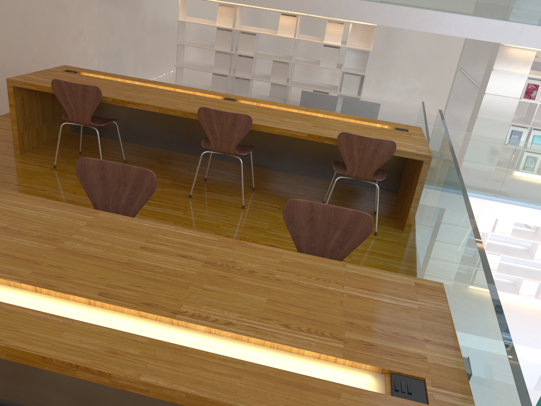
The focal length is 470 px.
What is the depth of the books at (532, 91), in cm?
639.2
